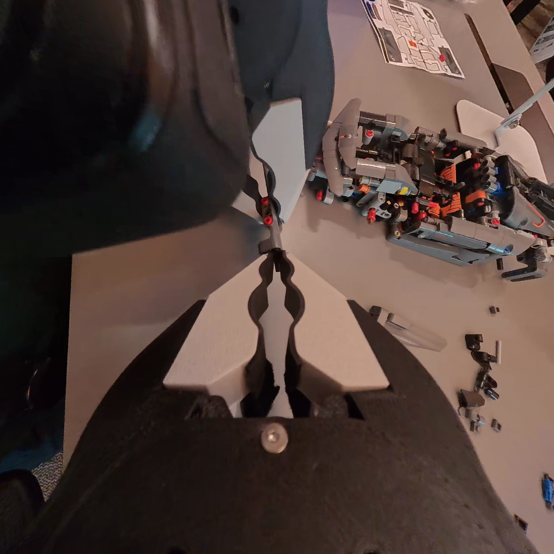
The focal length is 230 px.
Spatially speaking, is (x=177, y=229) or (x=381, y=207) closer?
(x=177, y=229)

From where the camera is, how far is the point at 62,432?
6.54 inches

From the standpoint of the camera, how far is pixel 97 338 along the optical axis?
140mm

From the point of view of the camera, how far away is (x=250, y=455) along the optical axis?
47 millimetres

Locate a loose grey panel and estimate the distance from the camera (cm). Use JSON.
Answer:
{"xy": [410, 331], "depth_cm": 20.7}

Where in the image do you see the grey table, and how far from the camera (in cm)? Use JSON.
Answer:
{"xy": [344, 269], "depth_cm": 20.8}

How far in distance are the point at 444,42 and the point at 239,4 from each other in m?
0.518

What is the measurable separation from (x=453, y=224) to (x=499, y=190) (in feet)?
0.193

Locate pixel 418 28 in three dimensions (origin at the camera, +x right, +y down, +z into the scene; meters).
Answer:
(0.221, -0.389, 0.364)

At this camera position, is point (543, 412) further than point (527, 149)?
No

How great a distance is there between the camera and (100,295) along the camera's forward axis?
0.481ft

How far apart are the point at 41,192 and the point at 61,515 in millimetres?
56

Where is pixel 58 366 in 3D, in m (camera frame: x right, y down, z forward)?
(-0.127, 0.052, 0.135)

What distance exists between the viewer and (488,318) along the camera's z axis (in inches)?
9.70

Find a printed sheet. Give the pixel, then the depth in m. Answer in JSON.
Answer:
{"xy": [413, 39], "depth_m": 0.351}

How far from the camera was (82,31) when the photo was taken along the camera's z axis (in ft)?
0.080

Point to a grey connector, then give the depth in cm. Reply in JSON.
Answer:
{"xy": [268, 243], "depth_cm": 15.0}

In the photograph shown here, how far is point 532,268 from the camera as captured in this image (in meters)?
0.241

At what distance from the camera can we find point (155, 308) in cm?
15.4

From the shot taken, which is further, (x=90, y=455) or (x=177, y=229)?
(x=177, y=229)

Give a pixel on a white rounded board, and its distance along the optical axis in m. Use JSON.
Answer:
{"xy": [479, 120], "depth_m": 0.341}

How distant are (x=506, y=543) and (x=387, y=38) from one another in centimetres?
49.1
